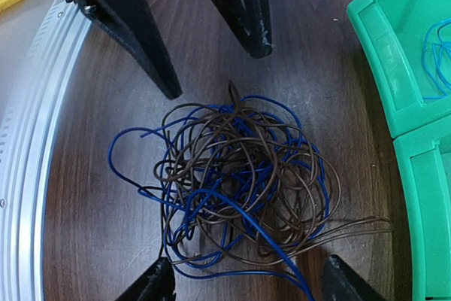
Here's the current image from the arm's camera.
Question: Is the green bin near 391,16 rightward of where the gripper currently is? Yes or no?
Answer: yes

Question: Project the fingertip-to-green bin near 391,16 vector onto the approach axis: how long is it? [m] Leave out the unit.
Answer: 0.146

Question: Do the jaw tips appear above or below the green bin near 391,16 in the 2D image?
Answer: below

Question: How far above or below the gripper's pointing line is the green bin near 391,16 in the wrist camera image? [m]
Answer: 0.109 up

